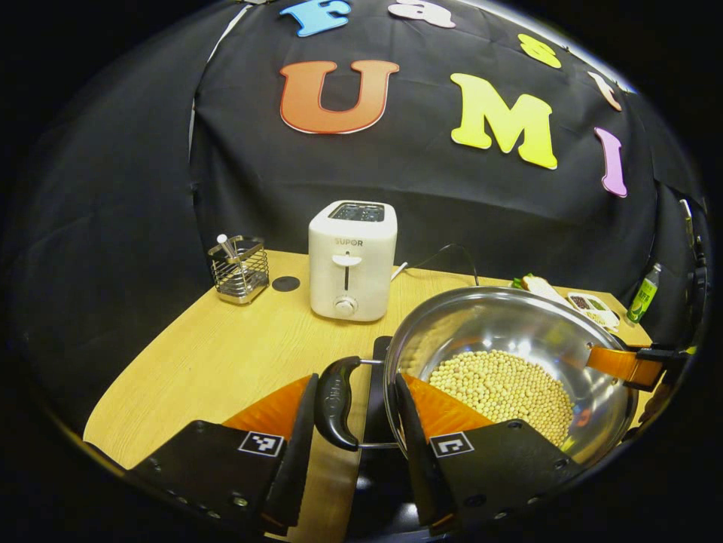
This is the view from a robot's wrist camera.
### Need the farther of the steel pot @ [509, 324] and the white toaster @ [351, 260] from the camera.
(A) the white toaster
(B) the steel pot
(A) the white toaster

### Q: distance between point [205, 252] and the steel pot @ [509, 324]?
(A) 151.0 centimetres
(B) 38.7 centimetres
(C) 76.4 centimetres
(C) 76.4 centimetres

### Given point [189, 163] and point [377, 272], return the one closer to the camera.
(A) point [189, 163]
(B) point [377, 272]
(B) point [377, 272]

